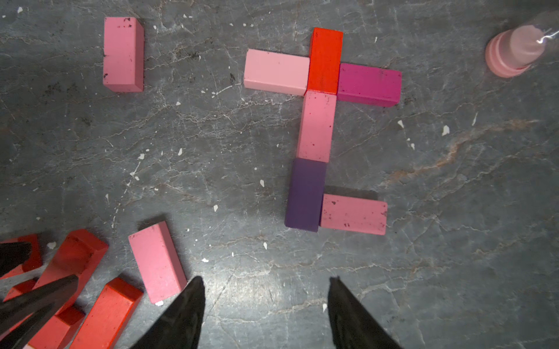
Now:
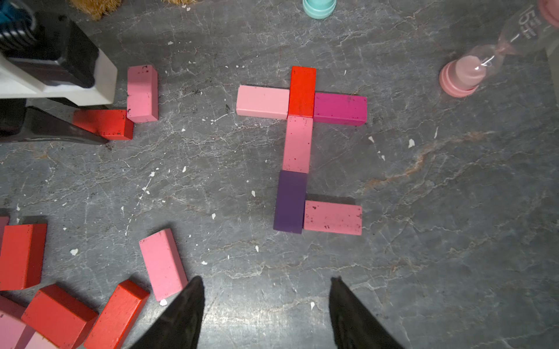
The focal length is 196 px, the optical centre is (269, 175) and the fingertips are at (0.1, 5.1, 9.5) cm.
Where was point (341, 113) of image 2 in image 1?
[370, 91]
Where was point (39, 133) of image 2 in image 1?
out of view
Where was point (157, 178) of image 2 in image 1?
[148, 161]
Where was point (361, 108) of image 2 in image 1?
[394, 86]
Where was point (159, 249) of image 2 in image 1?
[152, 246]
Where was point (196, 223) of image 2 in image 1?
[196, 216]
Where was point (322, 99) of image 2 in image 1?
[348, 72]
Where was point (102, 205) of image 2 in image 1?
[81, 192]
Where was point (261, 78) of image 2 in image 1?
[274, 41]
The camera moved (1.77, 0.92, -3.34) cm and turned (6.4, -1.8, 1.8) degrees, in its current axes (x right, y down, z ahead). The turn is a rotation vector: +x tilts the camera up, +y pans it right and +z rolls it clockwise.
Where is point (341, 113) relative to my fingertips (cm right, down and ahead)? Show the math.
Match in image 1: (370, 91)
Lens distortion: small
Without the rotation = (370, 91) rotated by (-6.4, 1.8, -1.8) degrees = (371, 112)
Disparity in x = 371 - 341 = 30 px
Pixels from centre = 371 - 269 = 102 px
Depth = (focal length * move right - pixels from centre * move ahead) / disparity = (196 * 1.77 - 102 * (-3.34)) / 30 = (346.92 - (-340.68)) / 30 = 687.6 / 30 = 22.9 cm
Right of the camera ≈ 8.5 cm
Down from the camera ≈ -6.7 cm
Offset = (right, down, depth) - fingertips = (8.5, -6.7, 22.9) - (0.1, 5.1, 9.5) = (8.4, -11.8, 13.4) cm
Is that point where the fingertips would close? no
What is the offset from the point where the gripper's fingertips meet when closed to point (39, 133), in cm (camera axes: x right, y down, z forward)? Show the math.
Match in image 1: out of view, so can't triangulate
Depth ≈ 16.1 cm
Right of the camera ≈ -18.9 cm
Down from the camera ≈ -3.2 cm
Offset = (right, down, depth) - fingertips = (-18.9, -3.2, 16.1) - (0.1, 5.1, 9.5) = (-19.0, -8.3, 6.6) cm
Is that point where the fingertips would close? no
